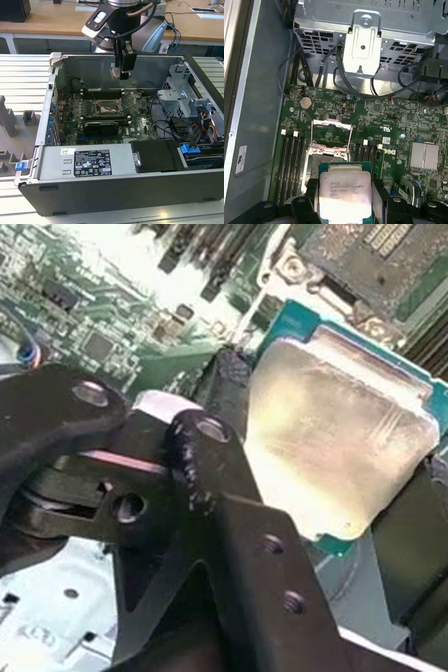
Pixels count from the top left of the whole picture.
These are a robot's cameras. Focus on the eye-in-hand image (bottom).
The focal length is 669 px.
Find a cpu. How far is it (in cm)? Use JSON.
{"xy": [334, 436], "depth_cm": 14.2}
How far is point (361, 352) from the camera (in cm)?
13.7
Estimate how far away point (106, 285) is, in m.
0.29
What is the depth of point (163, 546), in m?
0.11
